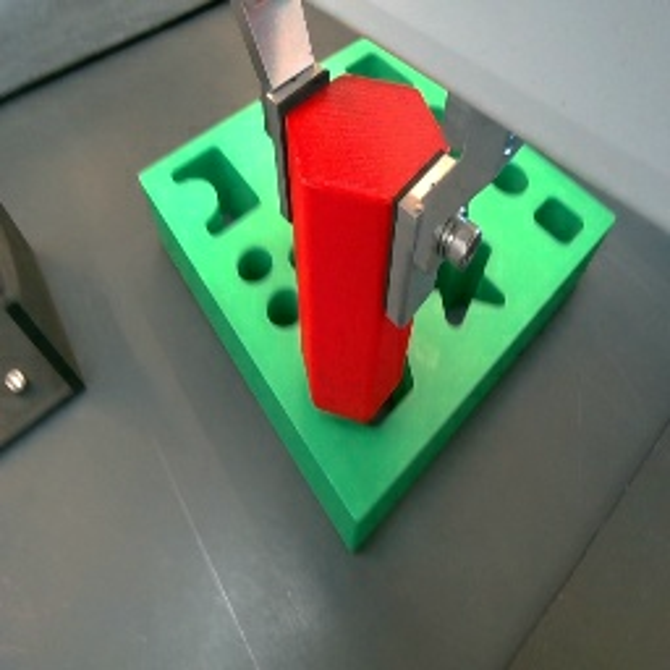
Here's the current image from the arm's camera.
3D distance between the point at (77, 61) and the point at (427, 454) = 17.9 inches
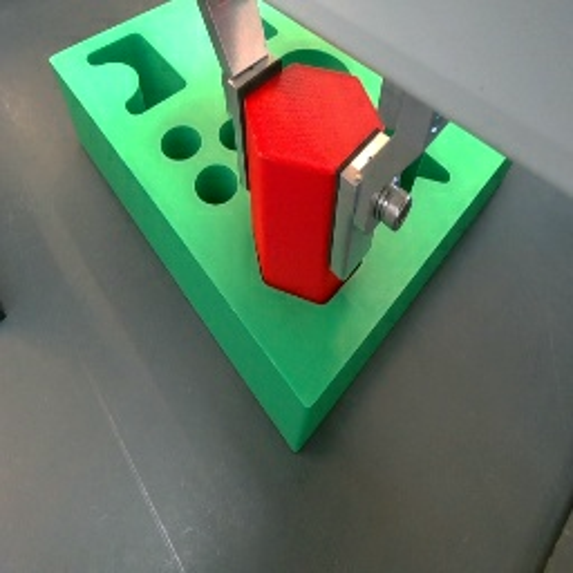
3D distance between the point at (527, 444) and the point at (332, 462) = 4.1 inches
